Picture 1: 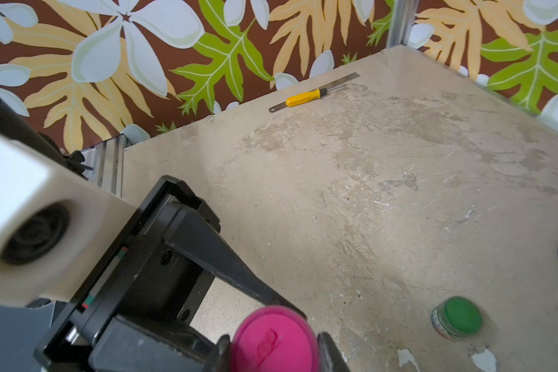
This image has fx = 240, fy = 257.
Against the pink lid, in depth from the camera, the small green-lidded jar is farther.
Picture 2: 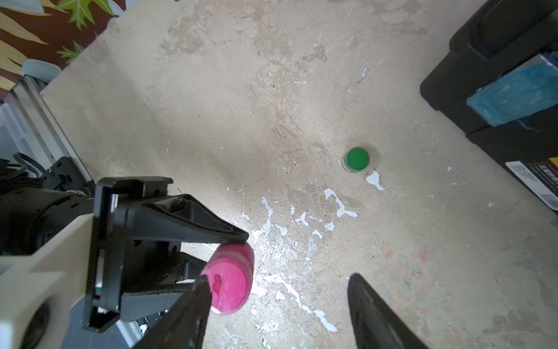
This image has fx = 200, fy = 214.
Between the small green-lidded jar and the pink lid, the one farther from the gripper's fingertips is the small green-lidded jar.
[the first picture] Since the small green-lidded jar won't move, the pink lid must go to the right in the image to meet it.
